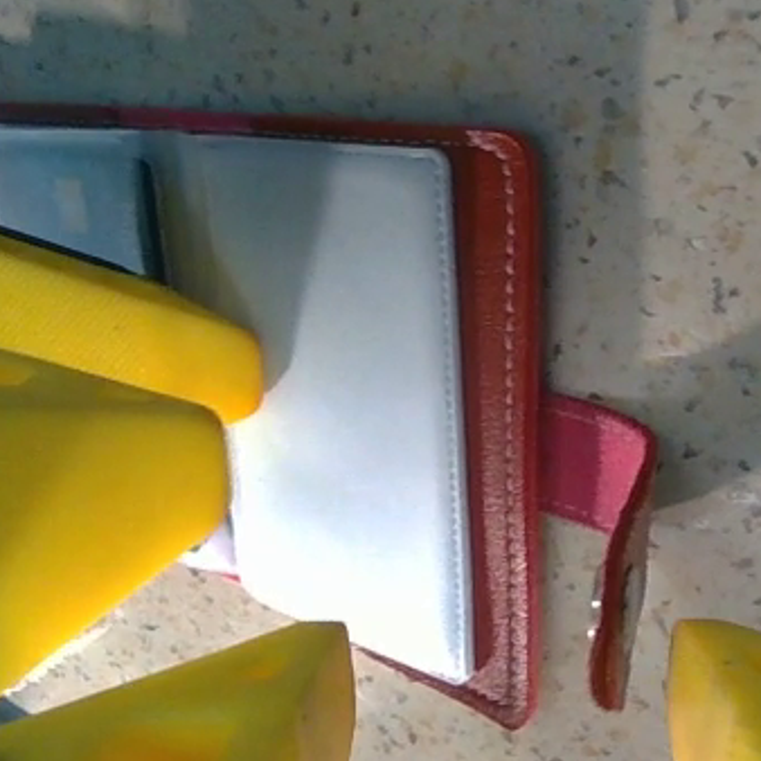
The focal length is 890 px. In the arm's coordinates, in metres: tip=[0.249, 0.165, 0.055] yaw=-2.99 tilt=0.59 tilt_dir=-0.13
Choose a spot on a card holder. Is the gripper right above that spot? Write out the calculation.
Card holder: pixel (554, 453)
Going straight down, the gripper lands at: (681, 486)
Error right in the image ≈ -0.021 m
Error up in the image ≈ 0.000 m
Image right, in the arm's axes = (cos(yaw), sin(yaw)) = (cos(-2.99), sin(-2.99)) = (-0.989, -0.151)
Image up, in the arm's axes = (-sin(yaw), cos(yaw)) = (0.151, -0.989)
Move = error right · image right + error up · image up = -0.021 · (-0.989, -0.151) + 0.000 · (0.151, -0.989) = (0.021, 0.003) m
Goal = tip + move = (0.249, 0.165) + (0.021, 0.003) = (0.270, 0.168) m
Distance to move = √(0.021² + 0.003²) = 0.021 m
Lined up (within 0.02 m)? 0.021 ≥ 0.02, so no
